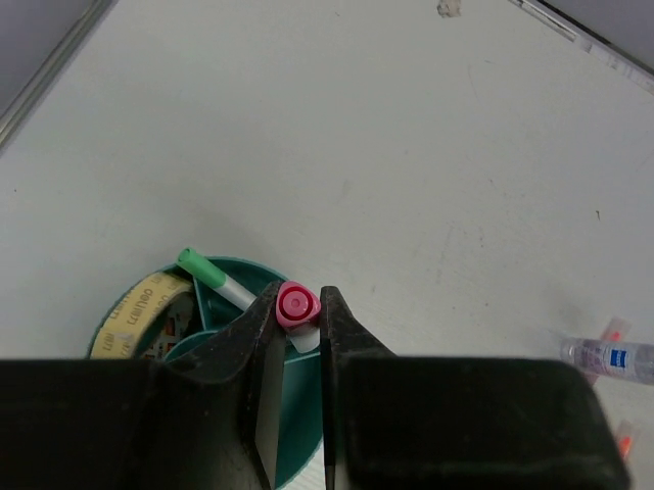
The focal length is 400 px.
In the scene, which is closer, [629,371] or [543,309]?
[629,371]

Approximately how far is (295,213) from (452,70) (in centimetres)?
22.4

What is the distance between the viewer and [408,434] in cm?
3.0

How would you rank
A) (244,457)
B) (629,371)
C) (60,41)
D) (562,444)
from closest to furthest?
(562,444) → (244,457) → (629,371) → (60,41)

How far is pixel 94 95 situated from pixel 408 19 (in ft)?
1.014

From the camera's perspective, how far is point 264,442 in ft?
0.285

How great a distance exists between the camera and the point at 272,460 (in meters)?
0.101

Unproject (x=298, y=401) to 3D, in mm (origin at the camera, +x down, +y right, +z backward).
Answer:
(117, -16, -307)

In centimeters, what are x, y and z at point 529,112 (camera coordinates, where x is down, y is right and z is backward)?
(-14.3, 22.1, -41.8)

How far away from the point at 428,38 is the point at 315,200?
21.4cm

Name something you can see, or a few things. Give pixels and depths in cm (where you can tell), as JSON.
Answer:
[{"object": "pink-capped marker", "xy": [298, 302], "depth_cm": 12.0}, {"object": "tan band", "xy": [138, 312]}, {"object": "green-capped marker", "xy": [201, 267], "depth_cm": 23.0}]

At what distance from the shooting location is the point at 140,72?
1.144 feet

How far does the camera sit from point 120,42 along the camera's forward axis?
34.9 cm

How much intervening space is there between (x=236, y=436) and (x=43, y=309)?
1.047 feet

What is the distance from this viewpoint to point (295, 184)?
36.0 centimetres

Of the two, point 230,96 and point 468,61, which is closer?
point 230,96

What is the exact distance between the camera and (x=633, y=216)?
0.423m

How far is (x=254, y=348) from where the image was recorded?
86mm
